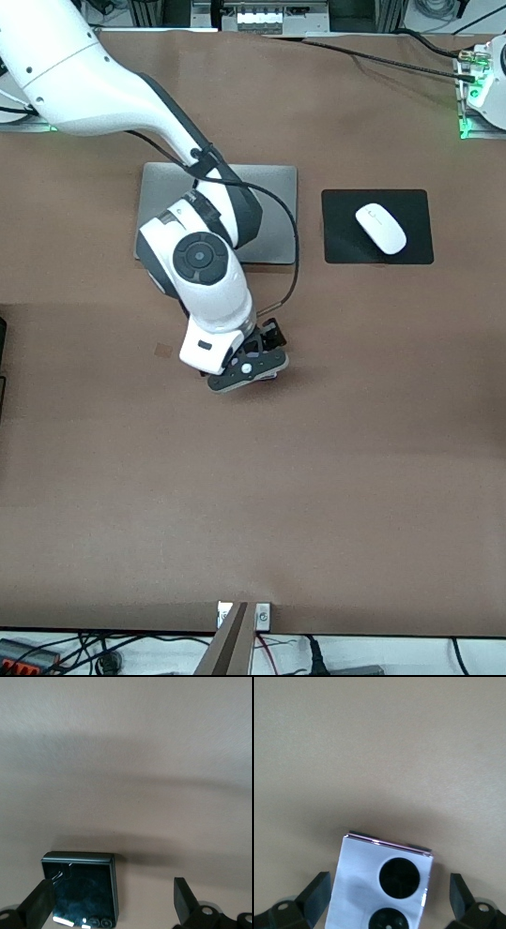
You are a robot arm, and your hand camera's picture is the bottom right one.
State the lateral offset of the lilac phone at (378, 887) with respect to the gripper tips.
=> 1.0cm to the left
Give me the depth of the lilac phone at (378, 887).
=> 15.8cm
